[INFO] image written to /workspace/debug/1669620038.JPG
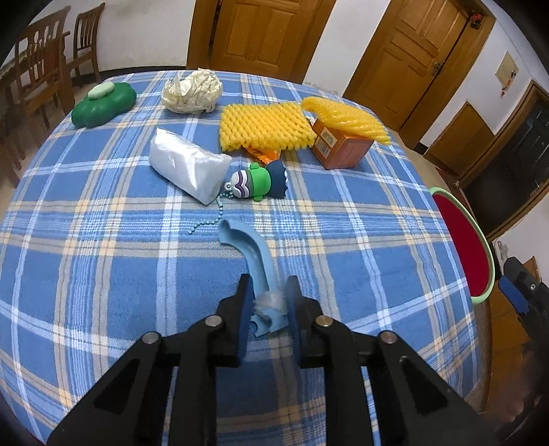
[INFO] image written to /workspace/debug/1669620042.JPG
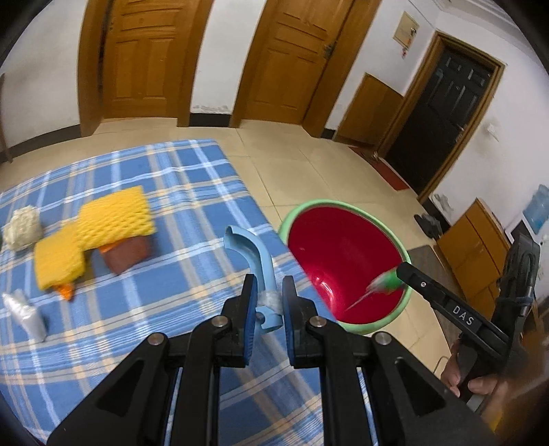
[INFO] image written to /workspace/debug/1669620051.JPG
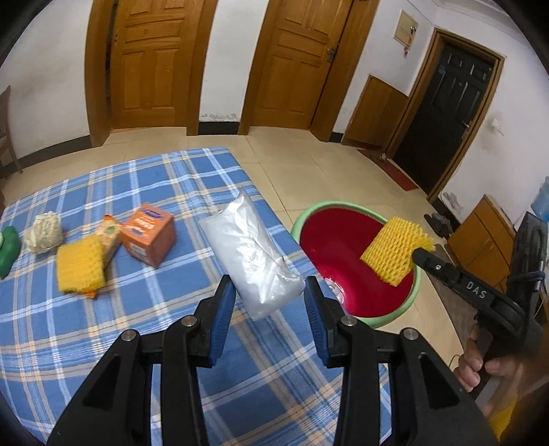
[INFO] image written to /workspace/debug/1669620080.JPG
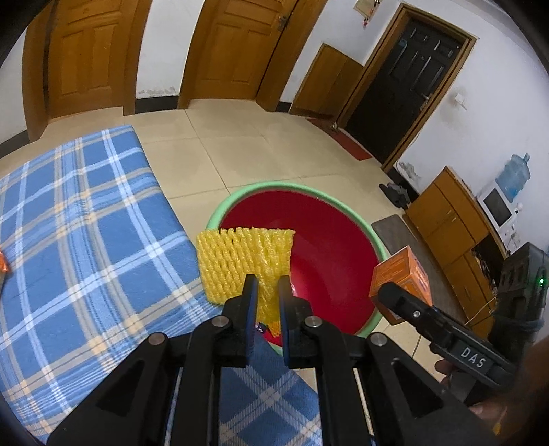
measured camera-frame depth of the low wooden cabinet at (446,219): 46.3 in
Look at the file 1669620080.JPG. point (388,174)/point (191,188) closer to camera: point (191,188)
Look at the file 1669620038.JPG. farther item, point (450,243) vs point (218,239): point (450,243)
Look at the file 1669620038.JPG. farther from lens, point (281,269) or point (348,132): point (348,132)
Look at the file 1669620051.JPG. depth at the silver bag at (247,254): 4.5 in
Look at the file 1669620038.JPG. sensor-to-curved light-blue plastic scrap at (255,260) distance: 5.3 in
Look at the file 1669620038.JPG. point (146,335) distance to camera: 2.5 in
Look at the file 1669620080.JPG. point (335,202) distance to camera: 12.4 in
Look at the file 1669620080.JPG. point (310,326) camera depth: 2.8 in
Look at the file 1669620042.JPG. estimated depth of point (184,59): 45.8 in
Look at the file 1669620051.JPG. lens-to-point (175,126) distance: 64.5 in
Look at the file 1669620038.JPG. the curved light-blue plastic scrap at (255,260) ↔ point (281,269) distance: 0.7 in
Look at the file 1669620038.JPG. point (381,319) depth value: 5.3 in
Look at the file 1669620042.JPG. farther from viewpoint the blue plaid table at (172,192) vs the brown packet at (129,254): the blue plaid table
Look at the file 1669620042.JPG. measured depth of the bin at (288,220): 12.8 in
